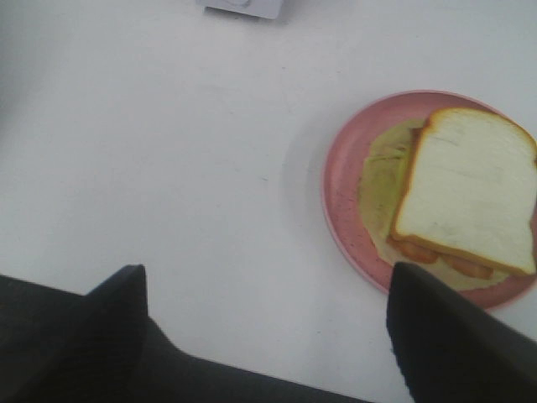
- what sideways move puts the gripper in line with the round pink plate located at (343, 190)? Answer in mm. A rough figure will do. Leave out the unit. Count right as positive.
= 77
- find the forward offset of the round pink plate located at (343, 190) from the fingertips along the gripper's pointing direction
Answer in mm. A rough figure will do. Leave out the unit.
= 266
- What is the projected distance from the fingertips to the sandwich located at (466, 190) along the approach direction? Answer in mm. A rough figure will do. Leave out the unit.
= 217
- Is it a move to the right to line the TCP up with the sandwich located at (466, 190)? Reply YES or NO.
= YES
